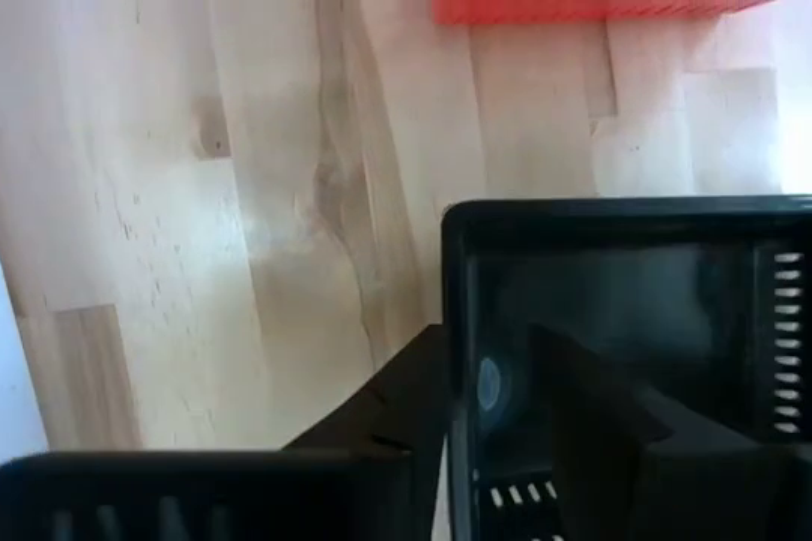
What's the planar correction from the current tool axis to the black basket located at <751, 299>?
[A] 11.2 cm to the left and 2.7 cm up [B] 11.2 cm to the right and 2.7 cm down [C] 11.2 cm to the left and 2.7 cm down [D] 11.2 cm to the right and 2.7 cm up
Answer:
[B] 11.2 cm to the right and 2.7 cm down
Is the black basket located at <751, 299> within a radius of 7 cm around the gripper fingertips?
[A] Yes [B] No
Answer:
[B] No
